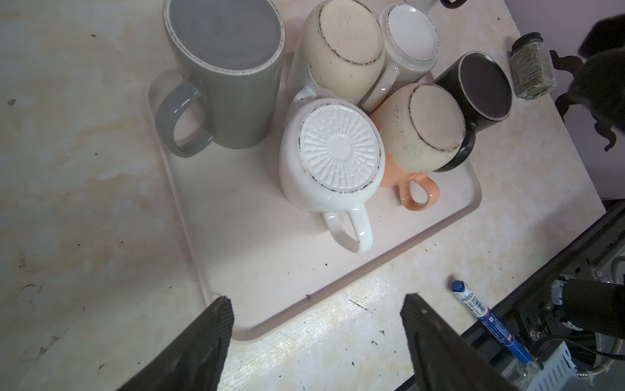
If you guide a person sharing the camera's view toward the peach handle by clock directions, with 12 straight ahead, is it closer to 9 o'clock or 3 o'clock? 3 o'clock
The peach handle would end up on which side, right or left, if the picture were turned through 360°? right
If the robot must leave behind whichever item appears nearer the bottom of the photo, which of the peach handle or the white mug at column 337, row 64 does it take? the white mug
